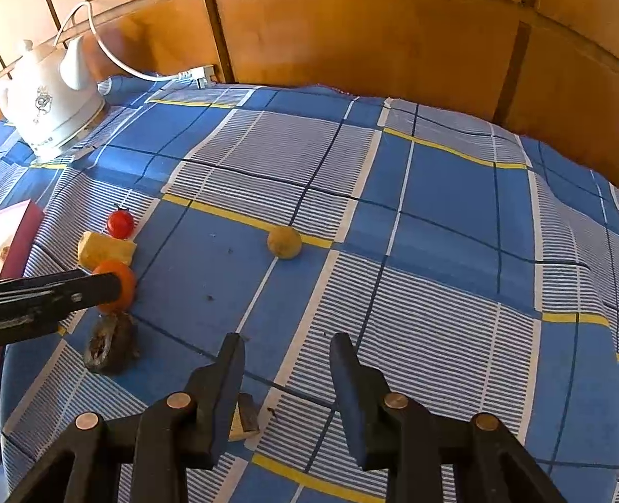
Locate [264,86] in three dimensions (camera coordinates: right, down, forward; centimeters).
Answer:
(-6.2, -24.1, 40.4)

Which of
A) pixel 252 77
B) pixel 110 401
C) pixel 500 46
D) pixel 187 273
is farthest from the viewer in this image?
pixel 252 77

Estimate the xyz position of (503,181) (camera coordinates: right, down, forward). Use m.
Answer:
(0.195, -0.070, 0.261)

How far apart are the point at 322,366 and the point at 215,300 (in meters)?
0.088

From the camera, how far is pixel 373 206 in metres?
0.249

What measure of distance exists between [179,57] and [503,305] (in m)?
0.526

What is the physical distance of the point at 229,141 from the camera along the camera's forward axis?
0.308m

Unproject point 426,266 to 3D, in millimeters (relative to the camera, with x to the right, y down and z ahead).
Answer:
(87, 11, 218)

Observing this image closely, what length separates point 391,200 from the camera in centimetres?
25.2

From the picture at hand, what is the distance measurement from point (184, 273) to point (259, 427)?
0.127 metres

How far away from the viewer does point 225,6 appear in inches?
12.11

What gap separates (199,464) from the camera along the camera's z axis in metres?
0.058

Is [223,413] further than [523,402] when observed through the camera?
No

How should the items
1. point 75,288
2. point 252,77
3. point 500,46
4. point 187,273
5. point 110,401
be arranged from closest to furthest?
1. point 75,288
2. point 110,401
3. point 187,273
4. point 500,46
5. point 252,77

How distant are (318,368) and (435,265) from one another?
11.3cm

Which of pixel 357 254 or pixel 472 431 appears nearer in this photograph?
pixel 472 431

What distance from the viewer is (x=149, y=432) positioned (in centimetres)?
5.8

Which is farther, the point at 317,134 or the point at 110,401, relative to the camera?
the point at 317,134

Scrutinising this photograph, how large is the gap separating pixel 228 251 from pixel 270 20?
1.009 feet

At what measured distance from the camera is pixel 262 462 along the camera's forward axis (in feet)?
0.489

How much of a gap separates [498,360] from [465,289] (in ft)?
0.189

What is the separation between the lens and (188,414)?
0.223ft

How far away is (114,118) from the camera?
1.243 feet
